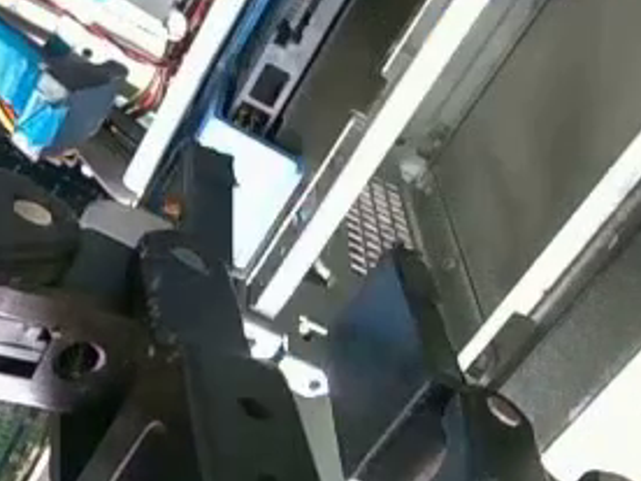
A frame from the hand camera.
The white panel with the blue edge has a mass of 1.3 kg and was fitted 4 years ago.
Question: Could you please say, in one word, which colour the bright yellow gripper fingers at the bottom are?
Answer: Black

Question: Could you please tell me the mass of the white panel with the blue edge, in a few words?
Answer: It is 1.3 kg

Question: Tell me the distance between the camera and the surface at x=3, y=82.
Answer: 0.137 metres or so.

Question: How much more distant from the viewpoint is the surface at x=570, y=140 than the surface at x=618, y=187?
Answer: Depth difference is 0.075 metres.

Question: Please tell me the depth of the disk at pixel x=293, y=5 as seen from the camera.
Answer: Depth: 0.178 metres.

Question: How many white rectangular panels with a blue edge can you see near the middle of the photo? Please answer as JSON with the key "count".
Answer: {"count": 1}

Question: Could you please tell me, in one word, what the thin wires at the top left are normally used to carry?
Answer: Electricity

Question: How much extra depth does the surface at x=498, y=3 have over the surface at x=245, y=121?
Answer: About 0.143 metres.

